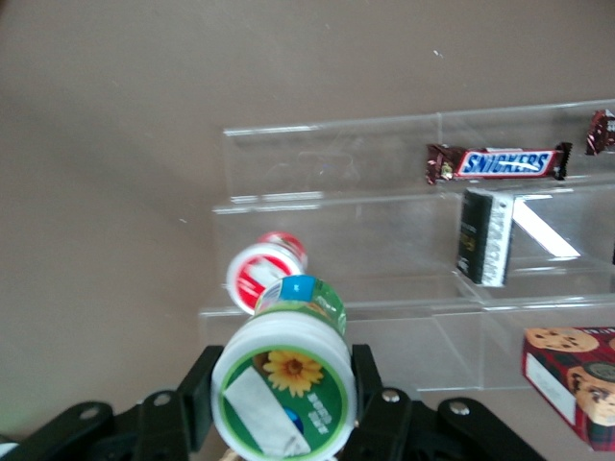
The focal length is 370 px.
distant one of the spot at pixel (310, 351), the spot at pixel (419, 172)	spot at pixel (419, 172)
d(the spot at pixel (579, 379), the spot at pixel (419, 172)) (centimetres)	25.6
the spot at pixel (579, 379) distance to camera (centimetres)	22.7
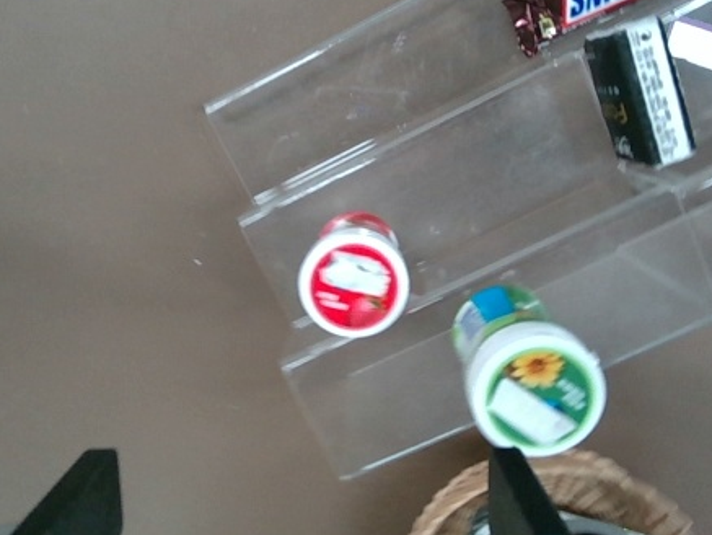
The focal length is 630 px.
distant one of the spot at pixel (426, 491), the spot at pixel (225, 20)	spot at pixel (426, 491)
d(the spot at pixel (639, 377), the spot at pixel (80, 119)) (centimetres)	48.0
the spot at pixel (25, 54) distance to camera (centimetres)	45.8
